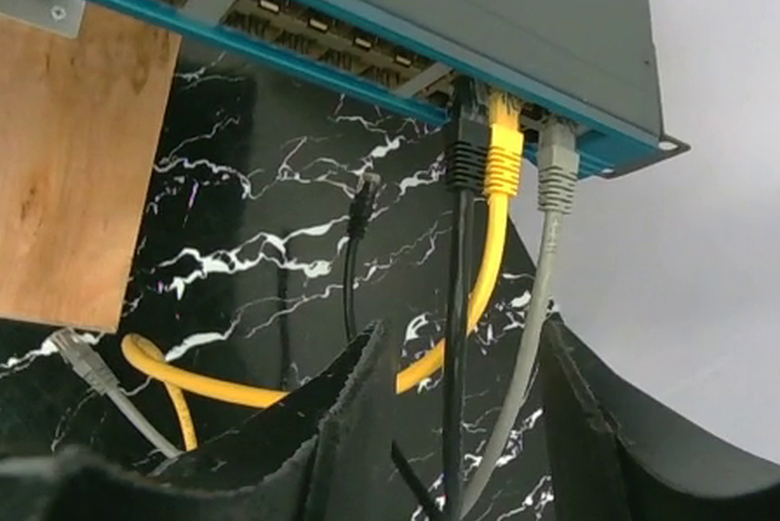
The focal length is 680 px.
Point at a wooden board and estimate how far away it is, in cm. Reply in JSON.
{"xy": [37, 124], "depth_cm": 39.4}
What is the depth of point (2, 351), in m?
0.371
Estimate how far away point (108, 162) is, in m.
0.413
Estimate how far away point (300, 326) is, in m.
0.473
